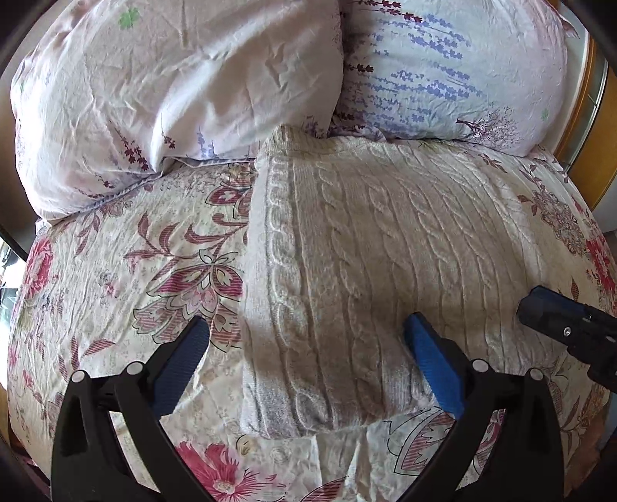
Could you estimate how far the surface at (236, 340) is from the camera, in millimetres?
Answer: 144 millimeters
How far off is the surface at (192, 285) from whoever took this picture, in millimetres?
Answer: 171 millimeters
Say which is more distant from the camera: the surface at (393, 409) or the surface at (413, 262).
Answer: the surface at (413, 262)
